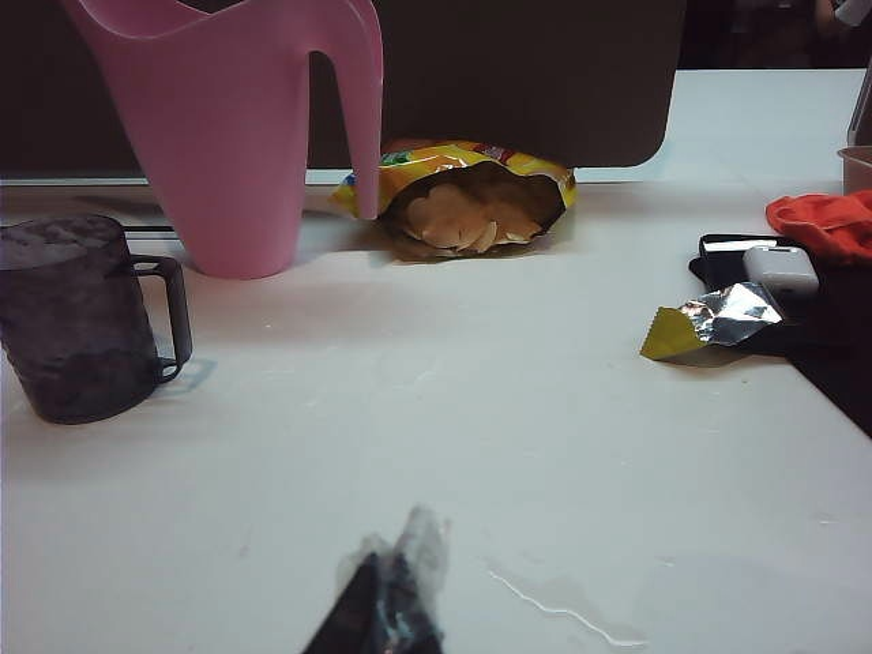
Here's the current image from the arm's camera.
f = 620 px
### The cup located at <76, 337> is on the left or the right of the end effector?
left

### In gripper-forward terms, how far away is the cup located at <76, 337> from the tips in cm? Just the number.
21.1

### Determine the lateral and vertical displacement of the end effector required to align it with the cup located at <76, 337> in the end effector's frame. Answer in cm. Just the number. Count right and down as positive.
[-18.9, 9.6]

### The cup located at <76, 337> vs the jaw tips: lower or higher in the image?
higher

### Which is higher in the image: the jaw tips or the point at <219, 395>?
the point at <219, 395>

